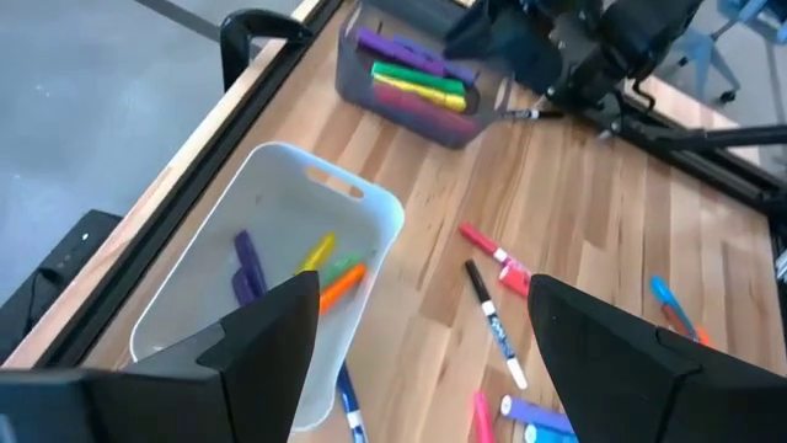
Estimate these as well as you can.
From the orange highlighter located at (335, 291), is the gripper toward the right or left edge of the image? right
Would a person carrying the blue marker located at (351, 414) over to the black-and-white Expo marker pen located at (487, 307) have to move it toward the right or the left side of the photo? right
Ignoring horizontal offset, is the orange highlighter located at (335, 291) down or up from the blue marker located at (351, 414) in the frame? up
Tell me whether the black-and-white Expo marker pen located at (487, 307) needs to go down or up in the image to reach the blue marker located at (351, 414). down
